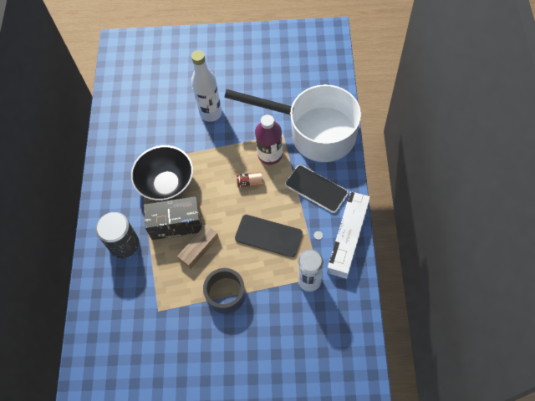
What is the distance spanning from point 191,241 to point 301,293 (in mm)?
282

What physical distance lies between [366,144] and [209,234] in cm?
104.4

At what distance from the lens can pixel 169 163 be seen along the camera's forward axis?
153.4 centimetres

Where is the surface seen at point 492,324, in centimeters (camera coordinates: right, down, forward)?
(42.8, 23.6, 115.7)

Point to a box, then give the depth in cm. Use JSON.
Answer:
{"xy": [348, 235], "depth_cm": 140.0}

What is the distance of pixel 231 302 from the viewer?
133.1cm

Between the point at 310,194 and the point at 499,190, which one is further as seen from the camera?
the point at 310,194

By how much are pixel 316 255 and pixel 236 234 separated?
0.806 ft

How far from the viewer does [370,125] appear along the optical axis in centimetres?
232.3

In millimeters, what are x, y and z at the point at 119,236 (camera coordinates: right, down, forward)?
(-328, 79, 1347)

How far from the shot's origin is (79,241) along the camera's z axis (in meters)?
1.466

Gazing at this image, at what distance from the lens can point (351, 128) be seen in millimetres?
1566

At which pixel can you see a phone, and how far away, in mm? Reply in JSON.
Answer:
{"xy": [316, 189], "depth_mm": 1488}

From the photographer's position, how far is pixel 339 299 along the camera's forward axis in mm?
1373

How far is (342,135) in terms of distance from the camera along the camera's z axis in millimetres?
1557

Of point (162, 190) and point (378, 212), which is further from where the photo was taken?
point (378, 212)

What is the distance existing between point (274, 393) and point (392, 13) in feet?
5.964

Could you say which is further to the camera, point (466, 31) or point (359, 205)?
point (359, 205)

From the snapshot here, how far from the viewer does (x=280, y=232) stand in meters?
1.442
